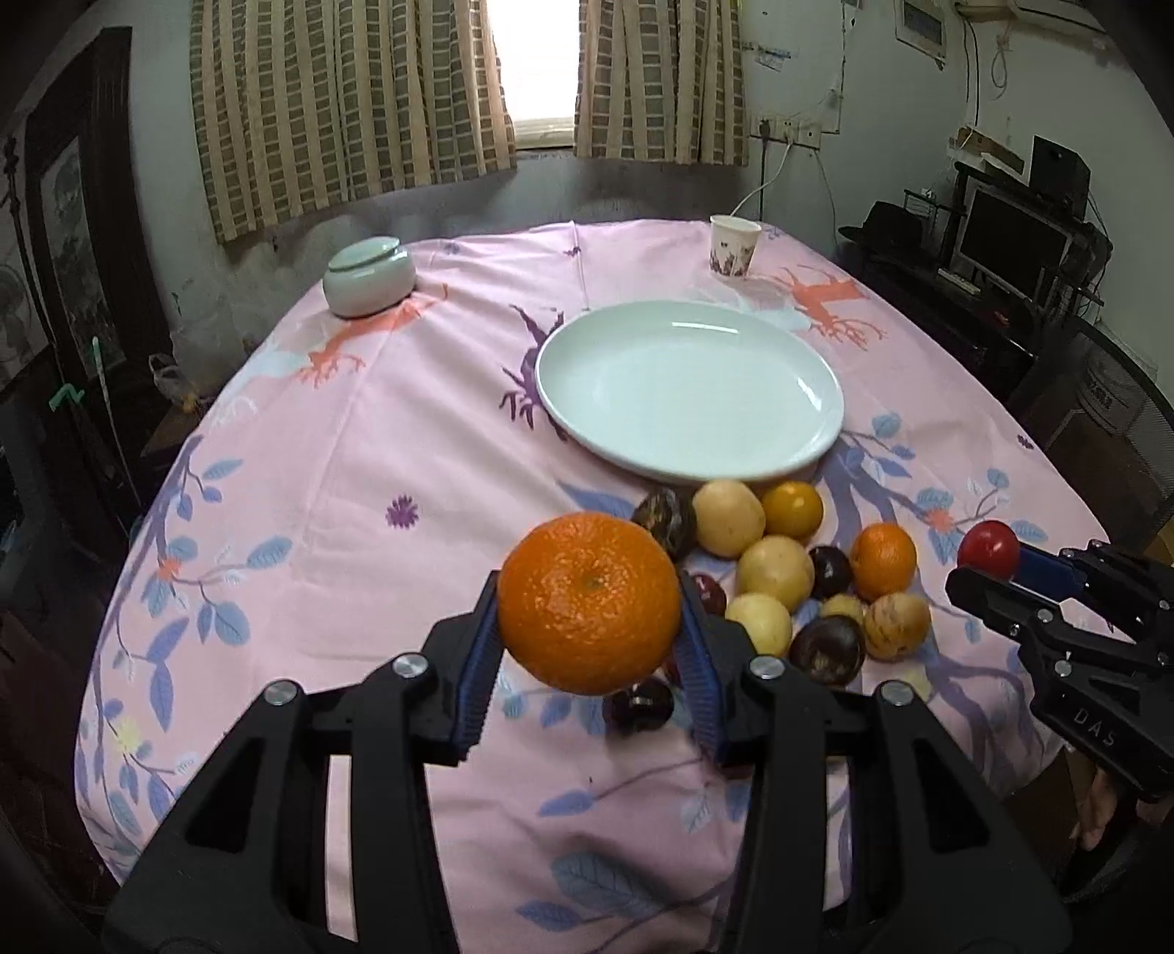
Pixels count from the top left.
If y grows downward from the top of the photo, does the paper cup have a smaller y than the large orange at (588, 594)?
yes
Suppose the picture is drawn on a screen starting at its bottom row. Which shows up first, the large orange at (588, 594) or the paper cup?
the large orange
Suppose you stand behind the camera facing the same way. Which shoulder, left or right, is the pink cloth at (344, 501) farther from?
right
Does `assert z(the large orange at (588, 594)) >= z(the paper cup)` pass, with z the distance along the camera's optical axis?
no
